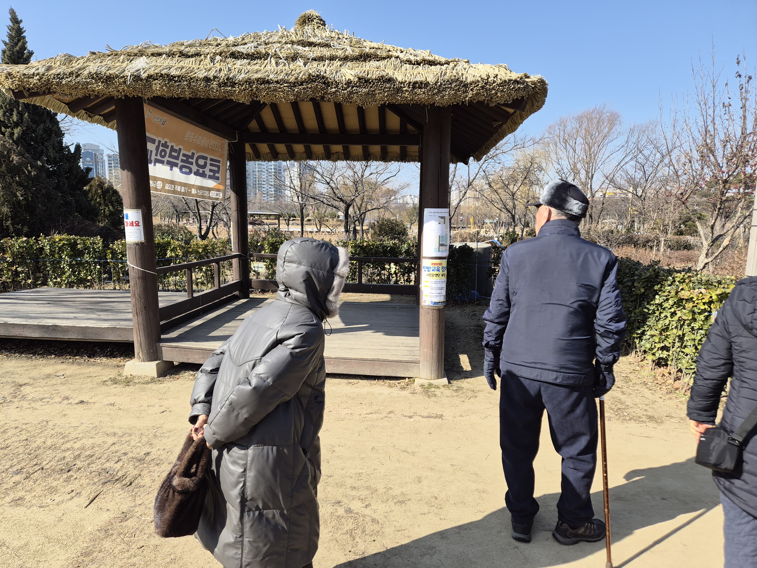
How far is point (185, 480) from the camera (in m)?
1.74
